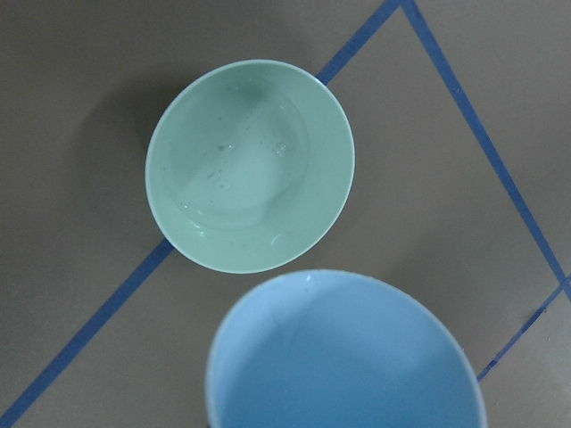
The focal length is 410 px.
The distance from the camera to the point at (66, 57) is 212 mm.
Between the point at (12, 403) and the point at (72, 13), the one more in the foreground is the point at (72, 13).
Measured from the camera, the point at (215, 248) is 252 mm away.
